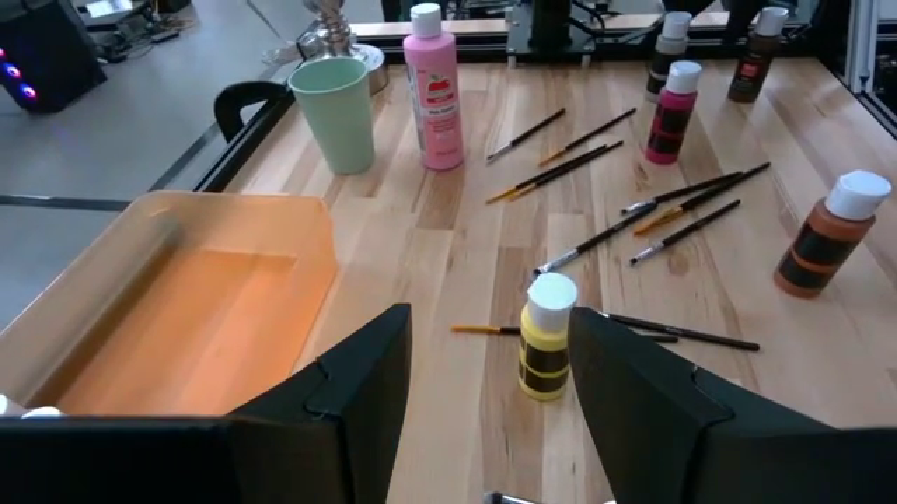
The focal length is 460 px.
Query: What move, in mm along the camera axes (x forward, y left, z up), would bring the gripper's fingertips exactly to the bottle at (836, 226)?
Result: [194, -250, 40]
